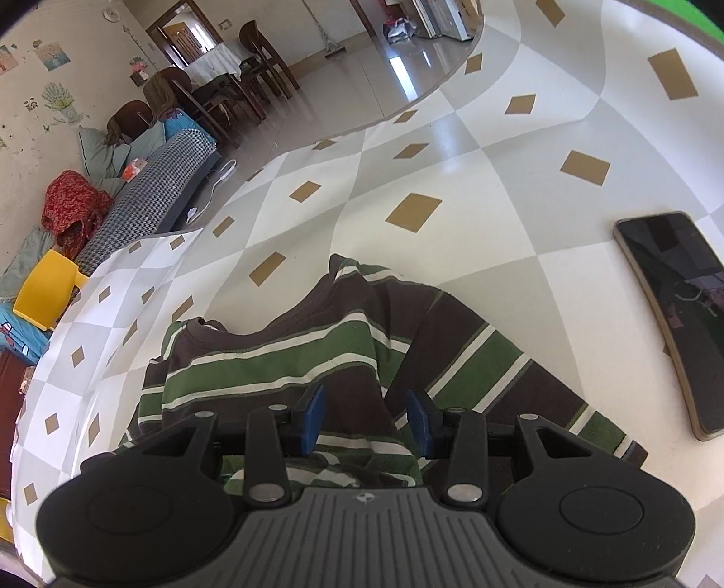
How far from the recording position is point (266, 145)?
177.6cm

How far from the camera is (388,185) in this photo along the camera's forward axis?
365 millimetres

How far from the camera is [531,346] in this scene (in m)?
0.182

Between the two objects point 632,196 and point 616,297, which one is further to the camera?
point 632,196

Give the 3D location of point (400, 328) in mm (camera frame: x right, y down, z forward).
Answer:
(24, 9, 223)

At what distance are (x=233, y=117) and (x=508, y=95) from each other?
2.382 metres

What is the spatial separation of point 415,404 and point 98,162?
2.461 m

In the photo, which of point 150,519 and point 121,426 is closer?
point 150,519

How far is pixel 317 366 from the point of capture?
221mm

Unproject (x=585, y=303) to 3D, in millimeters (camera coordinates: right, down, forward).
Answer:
(139, -7, 179)

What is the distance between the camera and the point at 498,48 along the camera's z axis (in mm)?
393

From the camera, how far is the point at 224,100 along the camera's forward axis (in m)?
1.963

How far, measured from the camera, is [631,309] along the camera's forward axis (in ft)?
0.527

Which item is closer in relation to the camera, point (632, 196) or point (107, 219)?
point (632, 196)

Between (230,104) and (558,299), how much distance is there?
265.8cm

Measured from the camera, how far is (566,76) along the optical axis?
28.5 cm

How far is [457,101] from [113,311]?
898 mm
